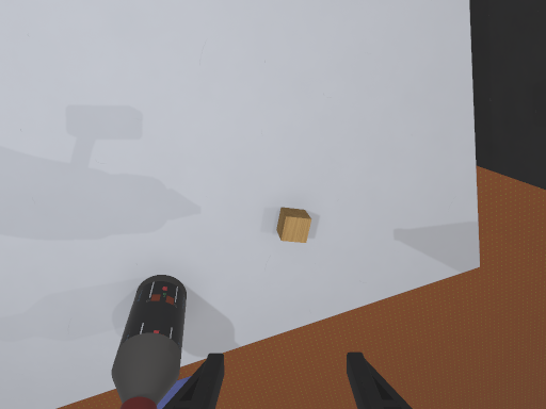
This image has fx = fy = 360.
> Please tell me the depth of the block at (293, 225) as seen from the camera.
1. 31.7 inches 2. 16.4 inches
2.
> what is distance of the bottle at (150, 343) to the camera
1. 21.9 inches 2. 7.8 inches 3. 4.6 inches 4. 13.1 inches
4.
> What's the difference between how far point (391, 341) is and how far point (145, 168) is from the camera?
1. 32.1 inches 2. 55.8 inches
2.
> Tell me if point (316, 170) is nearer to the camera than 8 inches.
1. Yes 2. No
2.
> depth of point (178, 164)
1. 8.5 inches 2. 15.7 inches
2.
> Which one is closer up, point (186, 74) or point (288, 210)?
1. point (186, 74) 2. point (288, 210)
1.
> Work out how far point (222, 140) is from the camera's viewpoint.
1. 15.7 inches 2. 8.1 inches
1.
